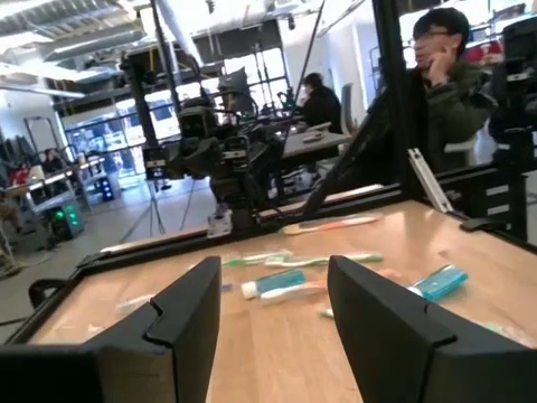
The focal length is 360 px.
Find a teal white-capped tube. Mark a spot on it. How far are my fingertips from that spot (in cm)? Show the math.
Where the fingertips would meet: pixel (272, 268), depth ≈ 11.0 cm
Teal white-capped tube: pixel (292, 278), depth ≈ 54.2 cm
Ahead = object depth − fingertip depth = 54.2 − 11.0 = 43.2 cm
Right of the fingertips ≈ 7.0 cm
Down from the fingertips ≈ 9.0 cm
Total distance = √(ahead² + right² + down²) = √(43.2² + 7.0² + 9.0²) = 44.7 cm
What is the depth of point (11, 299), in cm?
313.7
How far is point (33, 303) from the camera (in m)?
0.701
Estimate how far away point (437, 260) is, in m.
0.492
